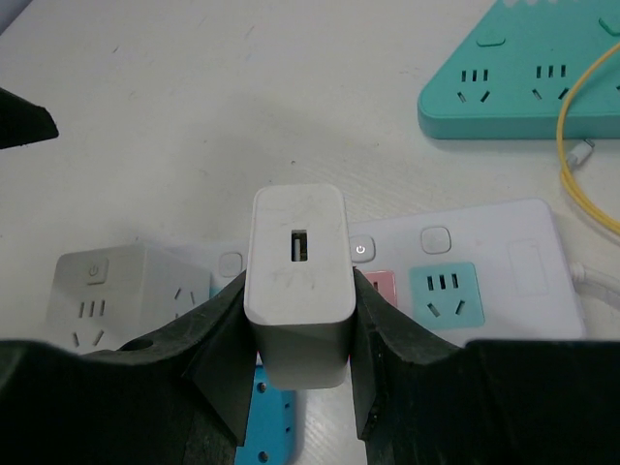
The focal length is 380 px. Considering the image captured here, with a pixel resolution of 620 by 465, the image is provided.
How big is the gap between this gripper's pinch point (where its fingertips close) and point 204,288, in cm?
10.6

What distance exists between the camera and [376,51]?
310mm

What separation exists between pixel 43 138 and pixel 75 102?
0.271m

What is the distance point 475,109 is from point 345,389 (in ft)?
0.611

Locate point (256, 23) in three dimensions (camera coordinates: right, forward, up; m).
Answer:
(-0.060, 0.365, 0.200)

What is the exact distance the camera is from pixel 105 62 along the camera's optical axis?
1.357ft

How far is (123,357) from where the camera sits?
0.064 meters

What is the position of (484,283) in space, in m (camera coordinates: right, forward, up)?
(0.086, 0.195, -0.027)

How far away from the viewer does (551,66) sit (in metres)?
0.223

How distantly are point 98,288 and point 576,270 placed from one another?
25.1 cm

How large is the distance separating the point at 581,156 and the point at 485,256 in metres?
0.096

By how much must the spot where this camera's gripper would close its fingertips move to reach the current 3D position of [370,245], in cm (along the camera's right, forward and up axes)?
(3.6, 7.1, 1.0)

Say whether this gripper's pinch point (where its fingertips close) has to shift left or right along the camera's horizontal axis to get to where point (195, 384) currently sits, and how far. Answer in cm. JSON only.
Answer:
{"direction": "left", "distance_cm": 1.7}

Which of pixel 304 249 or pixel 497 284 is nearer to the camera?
pixel 304 249

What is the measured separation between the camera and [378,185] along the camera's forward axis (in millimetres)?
266

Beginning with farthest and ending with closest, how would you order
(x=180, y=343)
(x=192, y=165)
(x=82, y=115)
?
(x=82, y=115) > (x=192, y=165) > (x=180, y=343)

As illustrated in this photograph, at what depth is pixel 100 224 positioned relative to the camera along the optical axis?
32.8 cm

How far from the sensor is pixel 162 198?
318 mm

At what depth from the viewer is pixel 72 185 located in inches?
14.02

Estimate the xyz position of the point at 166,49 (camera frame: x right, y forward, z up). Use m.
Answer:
(-0.157, 0.391, 0.187)

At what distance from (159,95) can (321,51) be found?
6.43 inches

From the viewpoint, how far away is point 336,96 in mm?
305

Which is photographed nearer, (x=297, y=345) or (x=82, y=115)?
(x=297, y=345)

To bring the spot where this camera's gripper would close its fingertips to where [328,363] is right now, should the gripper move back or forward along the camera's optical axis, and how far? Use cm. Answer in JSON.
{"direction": "back", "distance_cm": 2.2}

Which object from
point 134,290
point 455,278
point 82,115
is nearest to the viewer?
point 134,290

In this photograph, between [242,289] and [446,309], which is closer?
[242,289]

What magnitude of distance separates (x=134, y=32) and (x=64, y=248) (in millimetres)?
253
